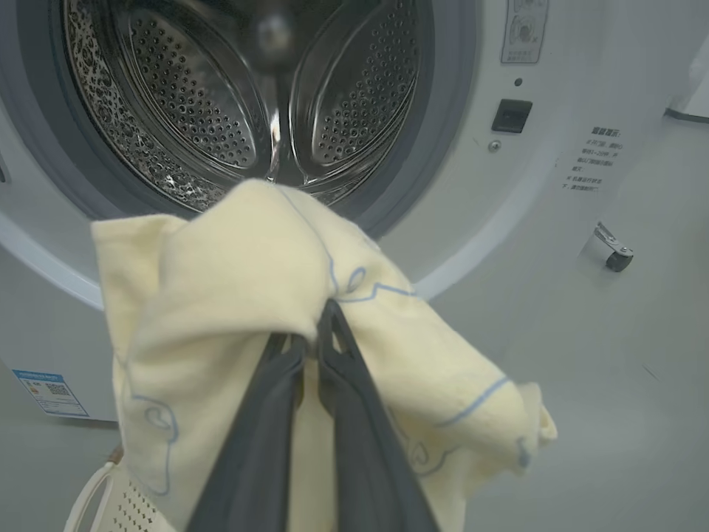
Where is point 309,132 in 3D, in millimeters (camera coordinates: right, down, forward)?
(-74, -220, 591)

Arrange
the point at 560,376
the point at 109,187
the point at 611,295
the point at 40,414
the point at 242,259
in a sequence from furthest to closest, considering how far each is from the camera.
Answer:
the point at 611,295 > the point at 560,376 > the point at 40,414 > the point at 109,187 > the point at 242,259

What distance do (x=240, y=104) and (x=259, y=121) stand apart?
0.039m

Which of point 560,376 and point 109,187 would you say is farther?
point 560,376

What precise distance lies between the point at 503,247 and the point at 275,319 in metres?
0.257

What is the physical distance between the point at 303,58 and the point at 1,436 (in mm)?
690

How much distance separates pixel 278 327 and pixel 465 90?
0.217 metres

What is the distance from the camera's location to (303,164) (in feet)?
2.055

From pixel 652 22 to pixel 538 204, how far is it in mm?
122

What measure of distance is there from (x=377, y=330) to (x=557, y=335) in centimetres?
79.6

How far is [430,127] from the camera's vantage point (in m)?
0.256

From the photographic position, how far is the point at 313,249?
0.112 meters

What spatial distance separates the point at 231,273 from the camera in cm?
10.0

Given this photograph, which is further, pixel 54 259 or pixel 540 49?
pixel 54 259

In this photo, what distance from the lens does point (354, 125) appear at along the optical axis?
587 mm

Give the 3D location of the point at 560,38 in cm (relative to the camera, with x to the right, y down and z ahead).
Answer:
(12.4, -13.8, 22.7)

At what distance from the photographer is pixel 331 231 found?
0.408 feet

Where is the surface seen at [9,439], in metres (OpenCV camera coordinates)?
(-0.479, 0.245, 0.442)

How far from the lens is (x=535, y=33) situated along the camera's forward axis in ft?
0.742

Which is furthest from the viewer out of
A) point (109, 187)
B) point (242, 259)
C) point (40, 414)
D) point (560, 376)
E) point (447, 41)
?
point (560, 376)

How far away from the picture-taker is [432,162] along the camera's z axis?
0.274m

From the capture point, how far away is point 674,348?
0.812 metres

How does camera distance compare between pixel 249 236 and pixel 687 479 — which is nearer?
pixel 249 236
